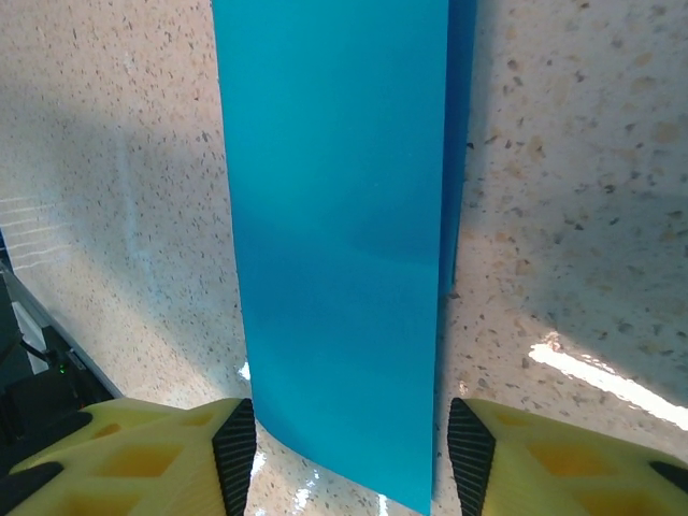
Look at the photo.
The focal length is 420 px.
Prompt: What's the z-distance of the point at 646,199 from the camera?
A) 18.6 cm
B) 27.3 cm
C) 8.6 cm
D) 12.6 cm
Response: C)

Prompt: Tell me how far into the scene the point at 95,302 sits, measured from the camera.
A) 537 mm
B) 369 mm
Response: B)

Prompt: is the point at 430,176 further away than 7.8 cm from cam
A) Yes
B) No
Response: A)

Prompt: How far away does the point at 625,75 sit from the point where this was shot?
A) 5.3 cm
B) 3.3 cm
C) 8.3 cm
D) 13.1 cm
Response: C)

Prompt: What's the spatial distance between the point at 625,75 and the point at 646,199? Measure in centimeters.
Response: 2.5 cm

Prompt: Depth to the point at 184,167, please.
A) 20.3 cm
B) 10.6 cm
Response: A)

